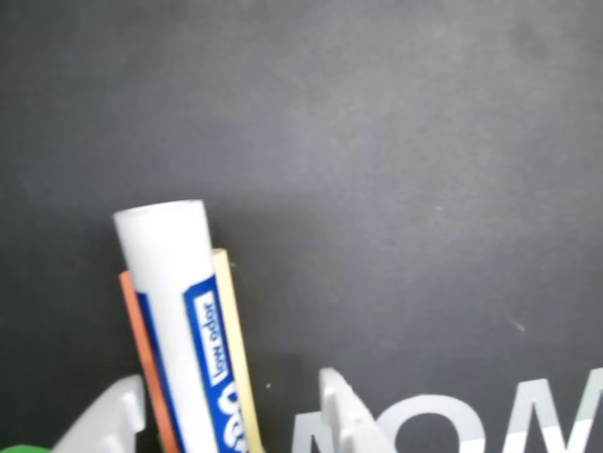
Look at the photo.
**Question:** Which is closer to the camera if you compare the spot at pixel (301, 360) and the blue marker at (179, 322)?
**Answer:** the blue marker at (179, 322)

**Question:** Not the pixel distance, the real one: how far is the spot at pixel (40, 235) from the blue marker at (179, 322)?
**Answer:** approximately 54 millimetres

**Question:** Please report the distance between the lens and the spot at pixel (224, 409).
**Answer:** approximately 77 millimetres

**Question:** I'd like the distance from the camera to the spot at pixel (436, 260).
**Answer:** approximately 92 millimetres

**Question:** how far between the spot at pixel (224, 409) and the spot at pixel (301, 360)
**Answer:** approximately 29 millimetres

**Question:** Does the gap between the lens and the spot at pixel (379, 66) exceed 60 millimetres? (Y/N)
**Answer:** Y

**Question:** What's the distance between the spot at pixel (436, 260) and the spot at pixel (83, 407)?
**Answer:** approximately 117 millimetres

